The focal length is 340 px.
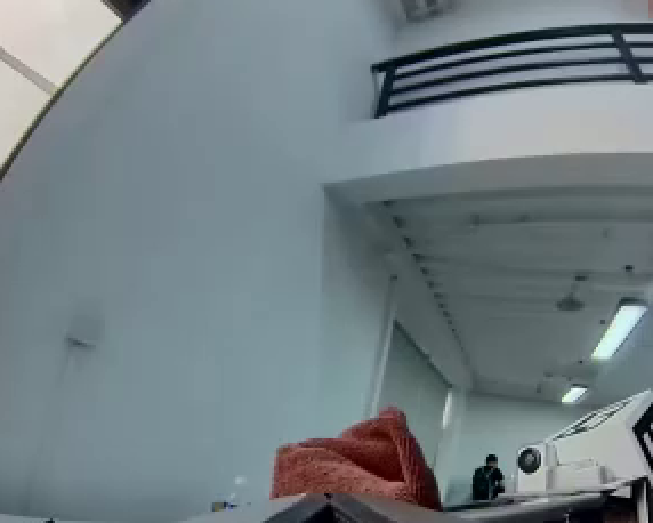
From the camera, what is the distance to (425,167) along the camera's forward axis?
1.478 metres

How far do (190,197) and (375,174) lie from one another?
0.850m

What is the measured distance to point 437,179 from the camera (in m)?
1.517

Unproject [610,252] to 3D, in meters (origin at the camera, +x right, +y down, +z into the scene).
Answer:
(1.729, -0.120, 1.784)

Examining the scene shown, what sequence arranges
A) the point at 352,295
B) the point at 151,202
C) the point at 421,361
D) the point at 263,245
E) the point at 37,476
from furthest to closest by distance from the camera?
the point at 421,361
the point at 352,295
the point at 263,245
the point at 151,202
the point at 37,476

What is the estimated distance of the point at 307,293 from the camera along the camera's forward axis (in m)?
1.588

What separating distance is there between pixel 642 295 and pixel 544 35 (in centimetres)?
184.6

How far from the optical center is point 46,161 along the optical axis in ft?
2.411

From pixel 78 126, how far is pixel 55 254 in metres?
0.352

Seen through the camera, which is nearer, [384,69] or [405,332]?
[384,69]

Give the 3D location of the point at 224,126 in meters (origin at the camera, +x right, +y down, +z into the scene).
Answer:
(-0.367, -0.502, 1.231)

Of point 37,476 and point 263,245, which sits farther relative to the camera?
point 263,245

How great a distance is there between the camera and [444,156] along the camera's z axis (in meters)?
1.452

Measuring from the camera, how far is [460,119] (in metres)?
1.493

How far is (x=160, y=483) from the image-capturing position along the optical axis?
2.936 ft

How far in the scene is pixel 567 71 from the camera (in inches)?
62.15

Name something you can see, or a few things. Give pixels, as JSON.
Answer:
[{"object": "red cloth", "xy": [359, 460]}]

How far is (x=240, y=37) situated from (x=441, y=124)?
3.058 ft
